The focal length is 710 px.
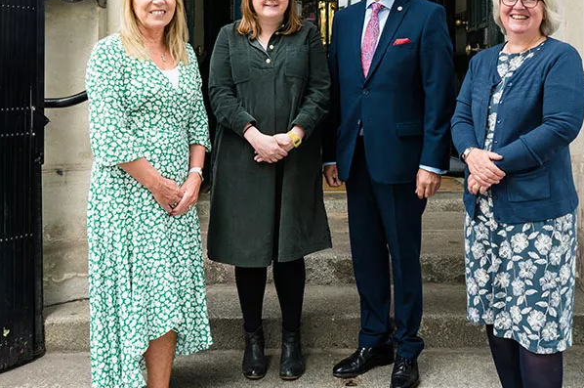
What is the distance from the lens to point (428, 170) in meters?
3.08

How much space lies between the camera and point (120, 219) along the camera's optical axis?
2935 mm

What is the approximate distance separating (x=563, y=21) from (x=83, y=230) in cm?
313

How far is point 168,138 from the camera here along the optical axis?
299 centimetres

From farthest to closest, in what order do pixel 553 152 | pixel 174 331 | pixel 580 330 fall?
pixel 580 330, pixel 174 331, pixel 553 152

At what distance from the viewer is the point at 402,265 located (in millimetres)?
3243

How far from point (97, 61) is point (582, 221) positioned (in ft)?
9.40

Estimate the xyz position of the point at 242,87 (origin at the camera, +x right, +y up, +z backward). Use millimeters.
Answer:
(-221, 479, -3200)

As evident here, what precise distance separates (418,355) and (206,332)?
1.02m

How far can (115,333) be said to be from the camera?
3009 mm

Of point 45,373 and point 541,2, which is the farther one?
point 45,373

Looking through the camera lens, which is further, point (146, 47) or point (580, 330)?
point (580, 330)

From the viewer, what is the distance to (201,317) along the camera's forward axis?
10.5 ft

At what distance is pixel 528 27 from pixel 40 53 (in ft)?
7.83

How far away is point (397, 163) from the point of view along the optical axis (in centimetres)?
315

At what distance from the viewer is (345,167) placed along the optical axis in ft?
10.7

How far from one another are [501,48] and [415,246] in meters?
0.99

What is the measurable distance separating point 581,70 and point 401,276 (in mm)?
1215

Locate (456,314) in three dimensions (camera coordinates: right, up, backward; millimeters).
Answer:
(878, -641, -3765)

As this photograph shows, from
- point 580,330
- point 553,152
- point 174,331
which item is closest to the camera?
point 553,152

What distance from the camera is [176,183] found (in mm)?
3034

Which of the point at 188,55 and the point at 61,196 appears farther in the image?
the point at 61,196

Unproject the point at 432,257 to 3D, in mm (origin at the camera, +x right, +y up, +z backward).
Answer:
(853, -386, -4291)
